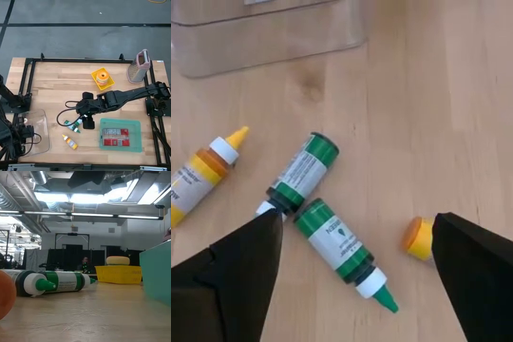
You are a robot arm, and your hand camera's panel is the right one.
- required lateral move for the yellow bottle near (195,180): Left
